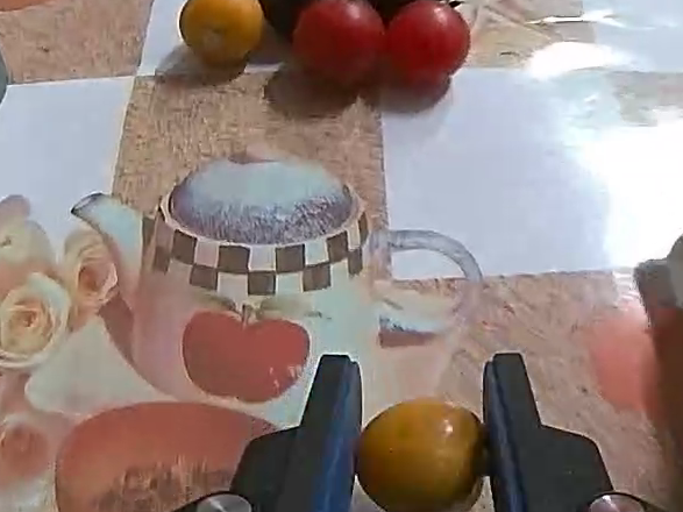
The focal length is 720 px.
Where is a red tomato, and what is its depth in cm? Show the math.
Position in the image: (425, 44)
Endpoints: (423, 86), (430, 0)
Span in the image = sqrt((430 - 423)^2 + (86 - 0)^2) = 86 px
Physical span ≈ 2.2 cm
Distance from the camera = focal length * physical span / span in the image = 720 * 2.2 / 86 = 18.4 cm
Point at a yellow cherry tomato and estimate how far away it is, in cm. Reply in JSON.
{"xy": [425, 449], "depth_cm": 10.8}
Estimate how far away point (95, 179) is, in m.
0.163
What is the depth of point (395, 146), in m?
0.178
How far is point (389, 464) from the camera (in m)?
0.108
